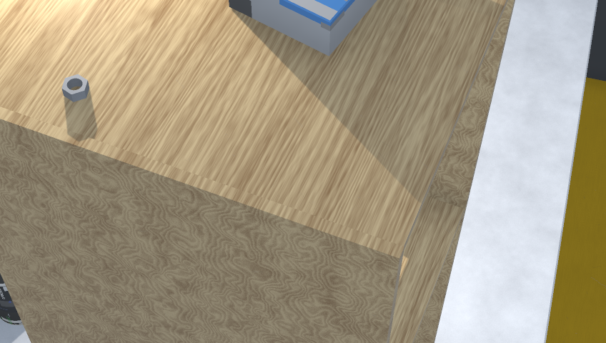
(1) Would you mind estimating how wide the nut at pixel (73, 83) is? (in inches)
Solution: 0.5
